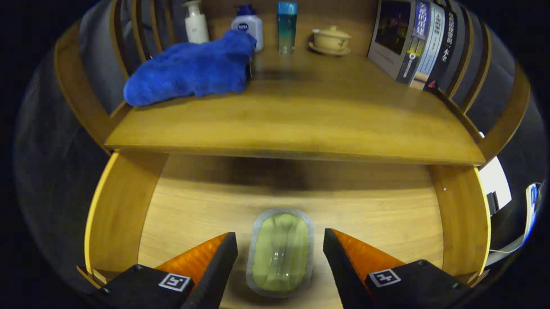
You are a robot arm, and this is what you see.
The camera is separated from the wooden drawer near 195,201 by 25.3 cm.
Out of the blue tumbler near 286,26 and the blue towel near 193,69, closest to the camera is the blue towel.
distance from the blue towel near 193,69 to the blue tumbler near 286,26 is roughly 23.8 cm
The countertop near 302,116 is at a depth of 18.8 cm.
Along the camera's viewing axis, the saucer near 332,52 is 31.2 cm out.
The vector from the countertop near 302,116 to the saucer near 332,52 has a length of 24.9 cm.
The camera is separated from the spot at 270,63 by 29.5 cm.
